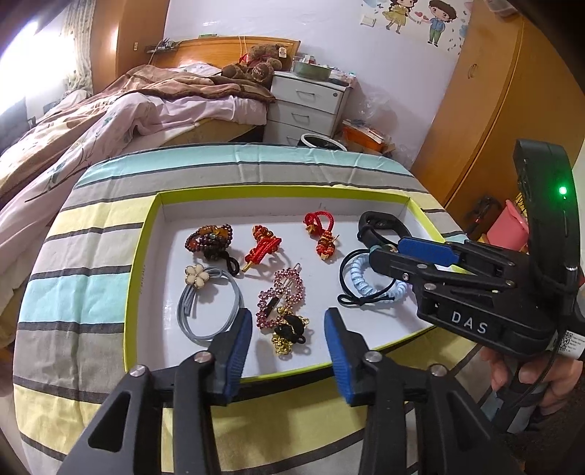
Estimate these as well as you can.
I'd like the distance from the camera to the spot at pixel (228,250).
Looks like 7 in.
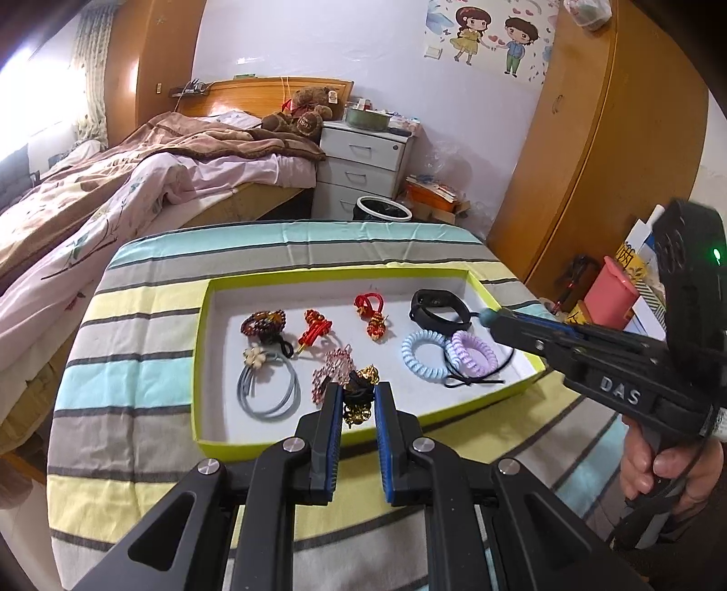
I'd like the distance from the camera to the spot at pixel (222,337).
Looks like 8 in.
